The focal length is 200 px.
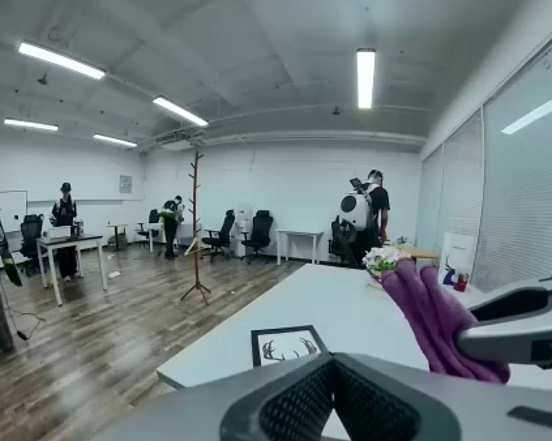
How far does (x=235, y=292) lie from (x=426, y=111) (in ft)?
15.32

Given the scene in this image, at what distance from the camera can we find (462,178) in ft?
5.50

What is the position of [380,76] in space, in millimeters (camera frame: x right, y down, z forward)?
(1571, -2538, 2731)

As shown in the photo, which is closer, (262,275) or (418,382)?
(418,382)

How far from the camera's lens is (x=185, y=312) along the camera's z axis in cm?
213.9

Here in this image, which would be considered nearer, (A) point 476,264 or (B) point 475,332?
(B) point 475,332

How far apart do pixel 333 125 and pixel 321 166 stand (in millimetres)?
919

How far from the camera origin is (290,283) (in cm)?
83.2

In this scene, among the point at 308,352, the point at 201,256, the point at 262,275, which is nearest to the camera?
the point at 308,352

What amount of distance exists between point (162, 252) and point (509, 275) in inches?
261.03

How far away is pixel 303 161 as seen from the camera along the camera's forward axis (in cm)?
457.9

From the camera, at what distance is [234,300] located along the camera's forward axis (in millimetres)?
2497

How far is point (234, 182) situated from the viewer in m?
5.34

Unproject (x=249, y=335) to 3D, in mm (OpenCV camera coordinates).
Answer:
(-73, 269, 429)

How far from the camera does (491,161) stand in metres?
1.13

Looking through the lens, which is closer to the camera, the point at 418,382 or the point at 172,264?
the point at 418,382

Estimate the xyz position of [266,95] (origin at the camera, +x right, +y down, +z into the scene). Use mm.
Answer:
(-298, -2661, 4077)

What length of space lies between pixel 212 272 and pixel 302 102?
3879mm

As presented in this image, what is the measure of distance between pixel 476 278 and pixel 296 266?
331.5cm

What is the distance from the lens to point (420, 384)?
4.1cm

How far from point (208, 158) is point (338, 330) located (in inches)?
239.94

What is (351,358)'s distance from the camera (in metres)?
0.08

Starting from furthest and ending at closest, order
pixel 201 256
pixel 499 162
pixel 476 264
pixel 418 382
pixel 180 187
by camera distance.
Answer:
pixel 180 187, pixel 201 256, pixel 476 264, pixel 499 162, pixel 418 382
